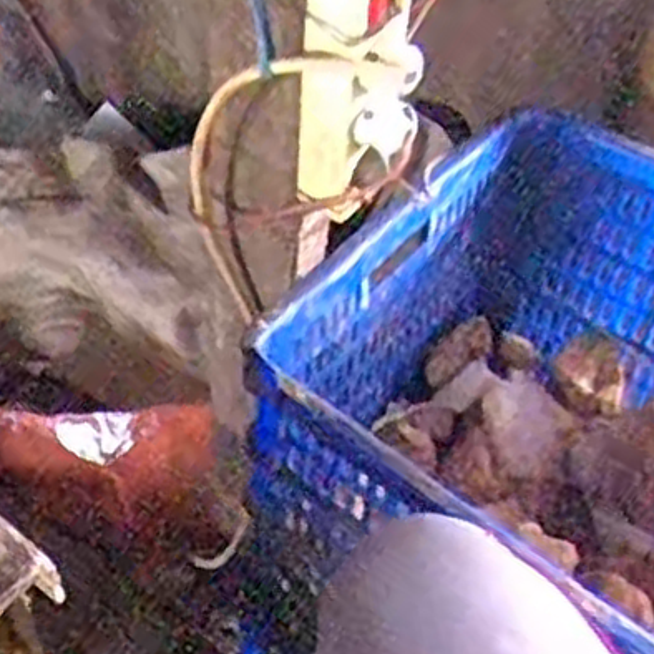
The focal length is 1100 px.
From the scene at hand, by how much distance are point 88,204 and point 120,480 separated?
0.424 m

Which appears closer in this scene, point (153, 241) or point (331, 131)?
point (331, 131)

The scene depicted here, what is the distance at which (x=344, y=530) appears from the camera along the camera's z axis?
2.857 feet

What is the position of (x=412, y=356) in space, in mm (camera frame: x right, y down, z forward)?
(81, 28, 1072)

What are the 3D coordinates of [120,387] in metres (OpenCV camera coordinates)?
(-0.275, 0.081, 1.439)

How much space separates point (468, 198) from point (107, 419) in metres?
0.448

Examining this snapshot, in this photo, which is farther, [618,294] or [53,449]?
[53,449]

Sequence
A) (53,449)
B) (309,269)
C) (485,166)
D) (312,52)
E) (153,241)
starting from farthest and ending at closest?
(153,241) > (53,449) > (485,166) > (309,269) > (312,52)

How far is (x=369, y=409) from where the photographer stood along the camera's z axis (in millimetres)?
1028

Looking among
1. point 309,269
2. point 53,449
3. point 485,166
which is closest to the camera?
point 309,269

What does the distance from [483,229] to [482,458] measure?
0.215 meters

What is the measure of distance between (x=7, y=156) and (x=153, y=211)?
315 mm

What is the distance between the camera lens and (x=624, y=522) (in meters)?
1.048

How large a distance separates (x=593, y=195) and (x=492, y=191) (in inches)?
3.58

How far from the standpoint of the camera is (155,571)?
121.8 cm

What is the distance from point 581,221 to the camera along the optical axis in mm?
1030

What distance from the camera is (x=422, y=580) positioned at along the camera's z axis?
0.535m

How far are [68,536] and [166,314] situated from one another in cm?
30.9

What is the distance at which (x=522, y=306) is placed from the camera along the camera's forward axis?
1.098 meters

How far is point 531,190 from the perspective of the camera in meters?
1.019

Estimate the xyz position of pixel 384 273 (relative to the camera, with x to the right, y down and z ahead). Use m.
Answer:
(0.049, -0.047, 0.974)

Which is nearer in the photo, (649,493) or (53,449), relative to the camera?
(649,493)

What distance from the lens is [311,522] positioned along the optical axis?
88.5 cm
